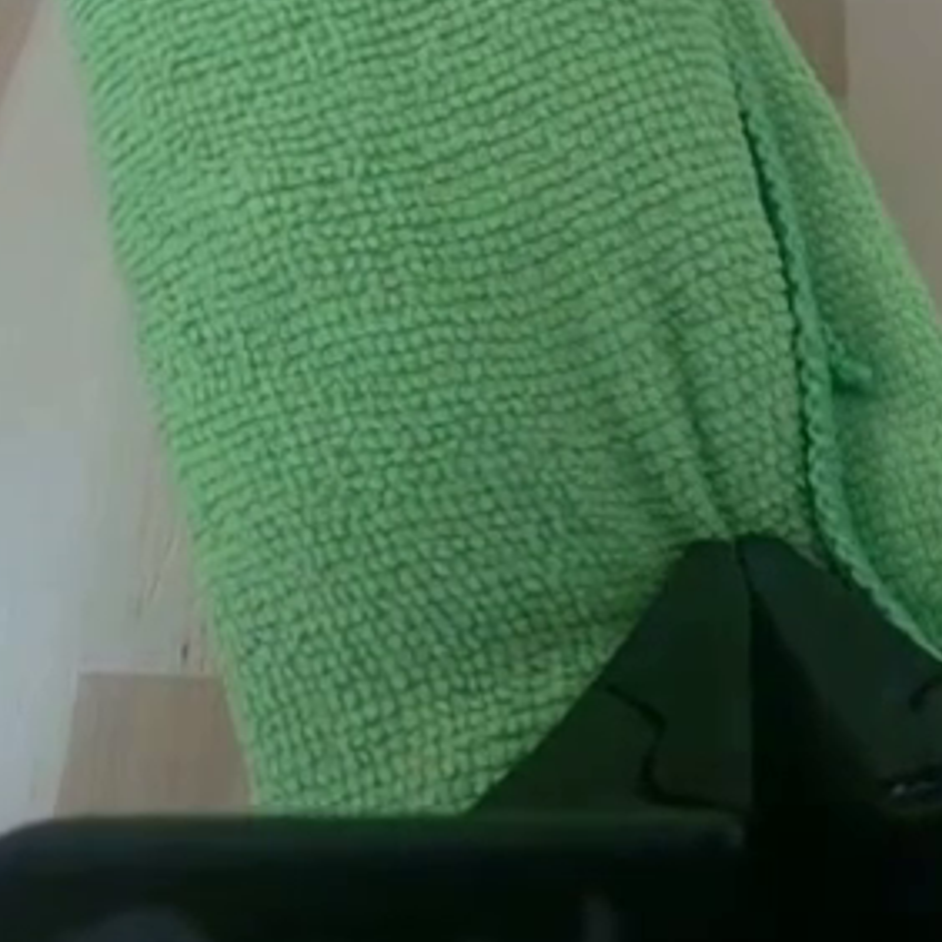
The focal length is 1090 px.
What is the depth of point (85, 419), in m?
0.130
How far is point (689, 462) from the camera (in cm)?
10.9
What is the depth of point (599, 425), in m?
0.110
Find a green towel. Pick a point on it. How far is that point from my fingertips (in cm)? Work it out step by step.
Where the fingertips would meet: at (723, 581), depth: about 10.9 cm
Green towel: at (542, 339), depth: about 11.2 cm
Ahead = object depth - fingertip depth = 11.2 - 10.9 = 0.3 cm
Right of the fingertips: about -1.8 cm
Down from the fingertips: about -2.4 cm
Distance = sqrt(ahead^2 + right^2 + down^2) = sqrt(0.3^2 + (-1.8)^2 + (-2.4)^2) = 3.0 cm
